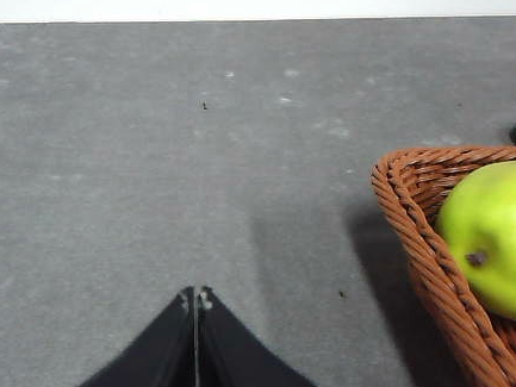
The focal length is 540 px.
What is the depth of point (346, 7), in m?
0.729
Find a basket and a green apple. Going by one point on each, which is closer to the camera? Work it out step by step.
Basket: at (514, 362), depth: about 18.1 cm
Green apple: at (503, 218), depth: about 23.1 cm
Compare the depths: 18.1 < 23.1
Closer: basket
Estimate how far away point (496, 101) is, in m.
0.509
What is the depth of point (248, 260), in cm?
32.4
